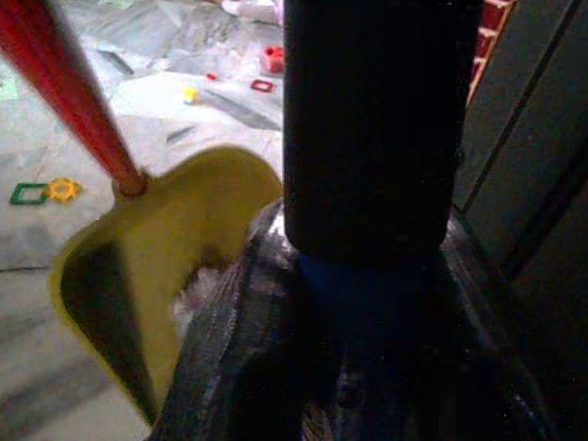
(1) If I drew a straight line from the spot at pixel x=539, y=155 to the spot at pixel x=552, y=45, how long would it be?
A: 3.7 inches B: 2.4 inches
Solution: A
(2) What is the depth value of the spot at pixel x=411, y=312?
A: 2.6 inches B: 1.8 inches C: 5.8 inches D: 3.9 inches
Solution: A
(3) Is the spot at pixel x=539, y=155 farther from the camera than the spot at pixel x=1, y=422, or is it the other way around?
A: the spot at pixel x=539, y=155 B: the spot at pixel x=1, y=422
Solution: B
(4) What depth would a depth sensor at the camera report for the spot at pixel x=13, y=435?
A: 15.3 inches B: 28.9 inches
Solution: B
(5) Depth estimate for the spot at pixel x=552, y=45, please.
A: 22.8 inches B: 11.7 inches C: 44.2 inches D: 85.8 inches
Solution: B
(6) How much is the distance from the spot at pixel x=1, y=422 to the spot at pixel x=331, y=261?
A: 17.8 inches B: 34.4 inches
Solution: B
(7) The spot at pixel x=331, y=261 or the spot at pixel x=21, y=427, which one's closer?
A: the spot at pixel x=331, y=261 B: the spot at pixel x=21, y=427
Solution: A
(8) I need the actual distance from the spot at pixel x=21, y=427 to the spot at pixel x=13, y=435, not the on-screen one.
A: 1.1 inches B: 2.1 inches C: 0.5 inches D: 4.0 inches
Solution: C
